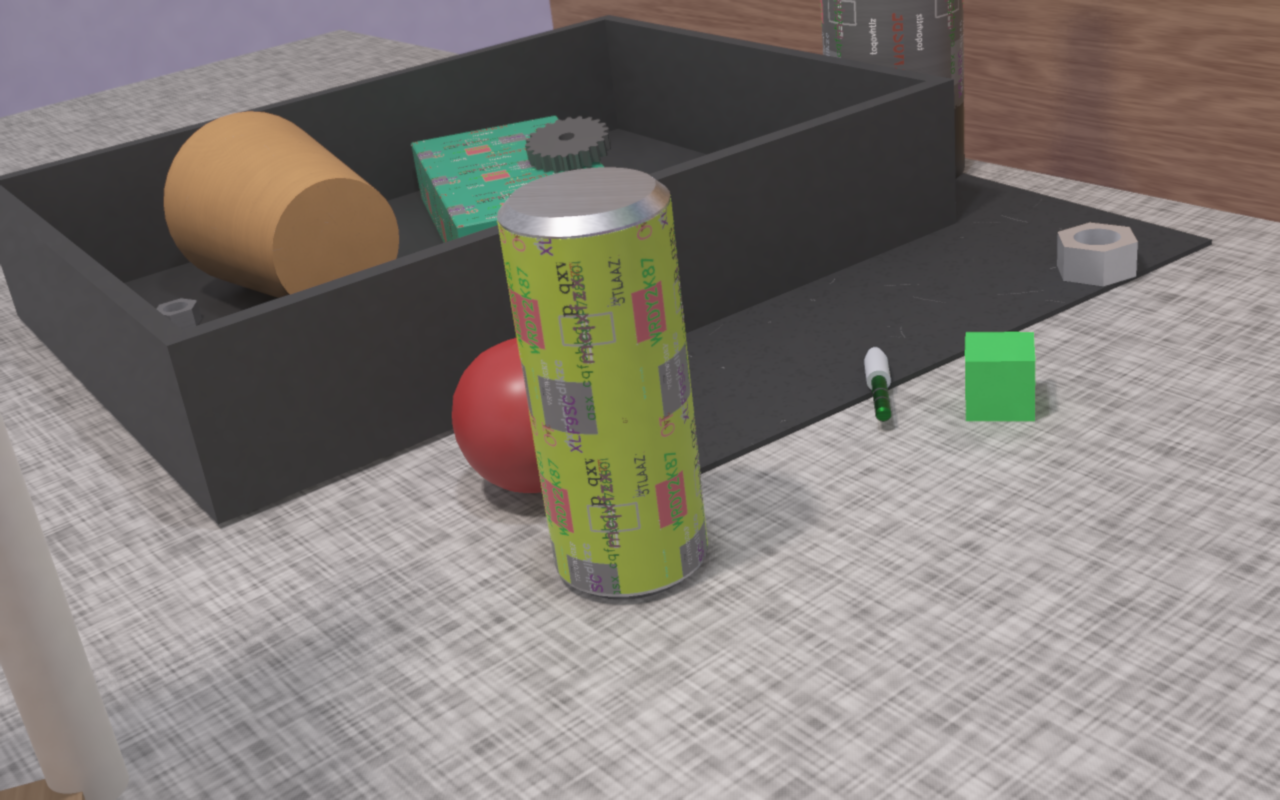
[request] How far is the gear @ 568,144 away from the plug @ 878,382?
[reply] 26.8 centimetres.
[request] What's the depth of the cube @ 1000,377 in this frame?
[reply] 54.4 centimetres.
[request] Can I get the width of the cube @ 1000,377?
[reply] 2.5 centimetres.
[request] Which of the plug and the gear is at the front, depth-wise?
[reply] The plug.
